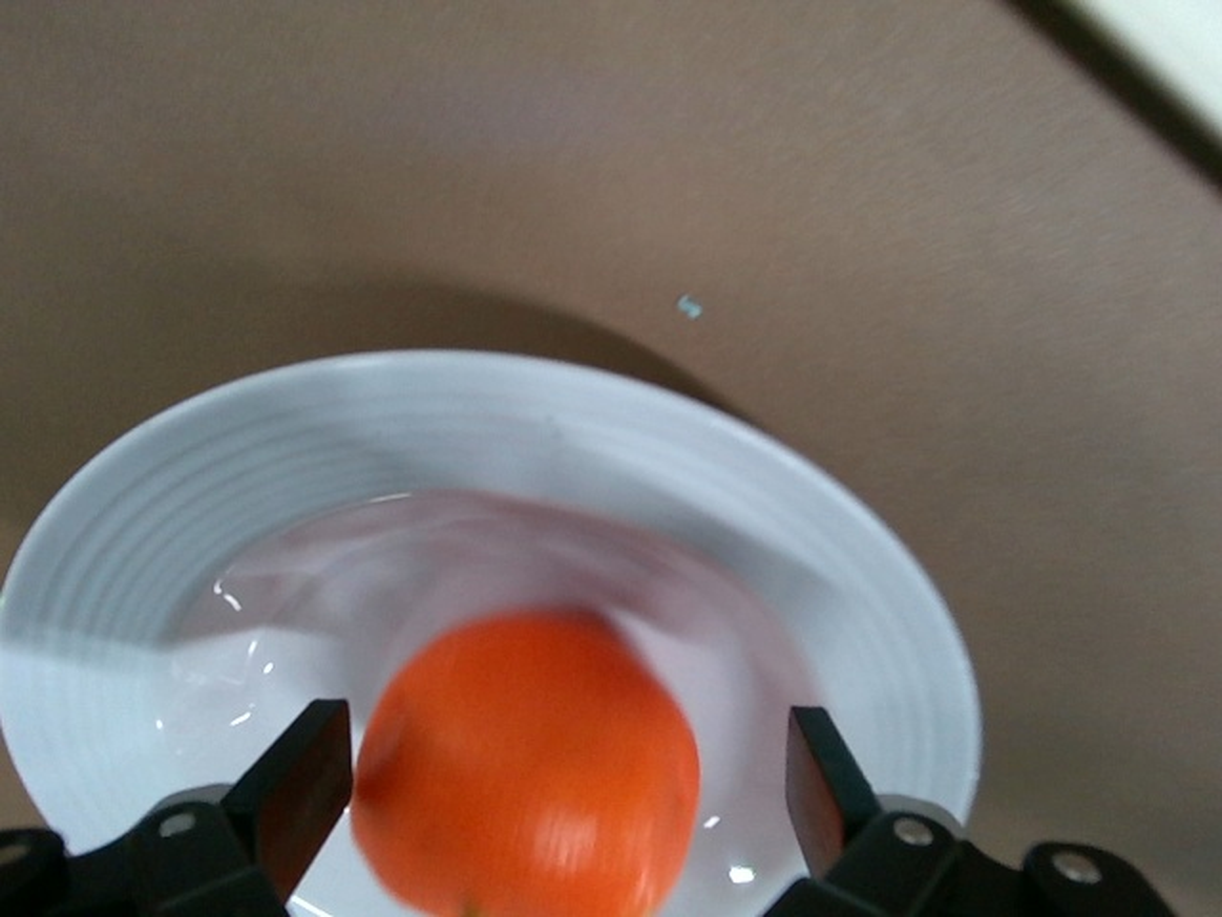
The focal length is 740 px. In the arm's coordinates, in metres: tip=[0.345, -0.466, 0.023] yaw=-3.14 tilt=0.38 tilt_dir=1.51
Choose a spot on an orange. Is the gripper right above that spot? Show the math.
Orange: at (526, 767)
Spot straight below the gripper: (570, 746)
Gap right in the image ≈ -0.006 m
Gap up in the image ≈ 0.018 m, ignoring height (the point only appears below the landing spot because of the viewpoint)
Image right, in the arm's axes = (cos(yaw), sin(yaw)) = (cos(-3.14), sin(-3.14)) = (-1.000, -0.002)
Image up, in the arm's axes = (-sin(yaw), cos(yaw)) = (0.002, -1.000)
Move = gap right × image right + gap up × image up = -0.006 × (-1.000, -0.002) + 0.018 × (0.002, -1.000) = (0.006, -0.018) m
New position = tip + move = (0.345, -0.466) + (0.006, -0.018) = (0.351, -0.484) m
Length of the move = √(0.006² + (-0.018)²) = 0.019 m
Lined up (within 0.02 m)? 0.019 < 0.02, so yes
